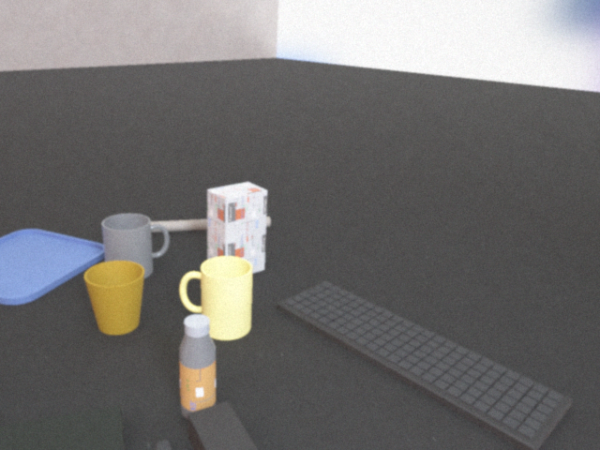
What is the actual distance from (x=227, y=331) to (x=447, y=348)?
0.34 m

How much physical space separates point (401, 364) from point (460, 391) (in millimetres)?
86

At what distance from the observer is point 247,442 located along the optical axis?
571 millimetres

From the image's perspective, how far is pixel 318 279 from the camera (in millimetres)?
1018

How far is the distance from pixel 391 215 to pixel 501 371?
2.184 ft

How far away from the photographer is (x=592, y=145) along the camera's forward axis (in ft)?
7.67

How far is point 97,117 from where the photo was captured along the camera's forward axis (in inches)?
93.17

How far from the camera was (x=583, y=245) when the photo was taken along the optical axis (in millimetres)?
1267

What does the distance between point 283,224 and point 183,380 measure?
26.74 inches

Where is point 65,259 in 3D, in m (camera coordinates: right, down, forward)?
(-0.471, 0.069, 1.021)

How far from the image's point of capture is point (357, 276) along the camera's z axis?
1043mm

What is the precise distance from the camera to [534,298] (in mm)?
1005

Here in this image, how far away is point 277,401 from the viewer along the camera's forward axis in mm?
690

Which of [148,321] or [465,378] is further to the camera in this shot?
[148,321]

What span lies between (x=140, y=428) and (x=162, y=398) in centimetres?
5.7

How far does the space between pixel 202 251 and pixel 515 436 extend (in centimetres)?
68.1

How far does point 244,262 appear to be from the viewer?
83.5 centimetres

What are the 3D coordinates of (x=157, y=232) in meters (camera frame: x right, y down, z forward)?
(-0.324, 0.016, 1.174)

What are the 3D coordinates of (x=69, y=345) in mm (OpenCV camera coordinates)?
(-347, 182, 768)
